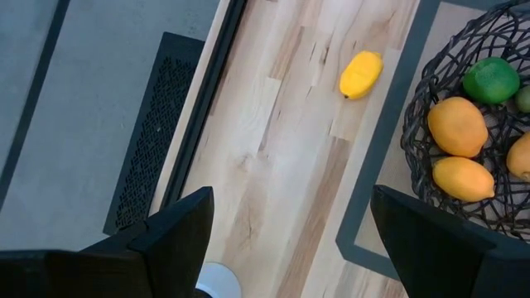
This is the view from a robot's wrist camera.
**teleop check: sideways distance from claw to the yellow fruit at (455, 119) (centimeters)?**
Should be 21.3 centimeters to the right.

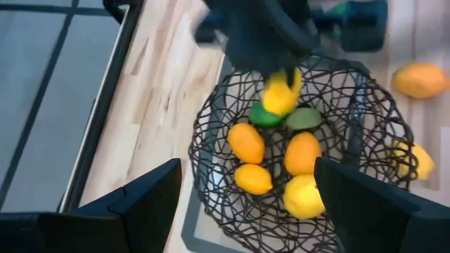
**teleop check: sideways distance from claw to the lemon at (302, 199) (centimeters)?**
Should be 10.2 centimeters to the right.

